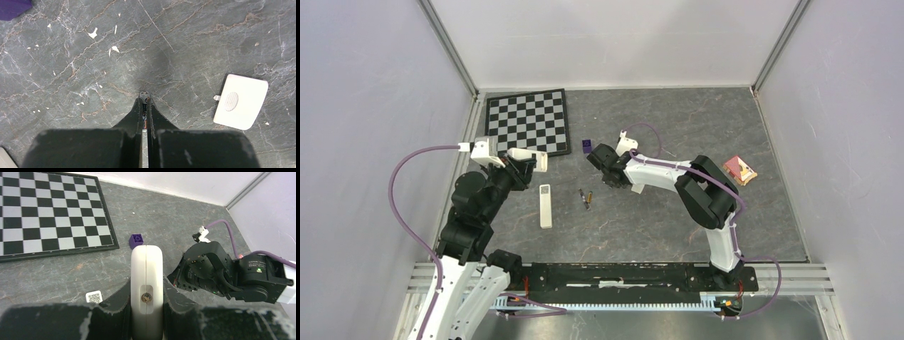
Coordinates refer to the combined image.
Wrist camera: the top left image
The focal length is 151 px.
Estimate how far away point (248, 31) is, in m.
0.122
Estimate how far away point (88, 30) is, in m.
0.142
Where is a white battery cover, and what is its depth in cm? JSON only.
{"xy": [240, 101], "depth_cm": 13.5}
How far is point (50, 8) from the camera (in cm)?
14.1
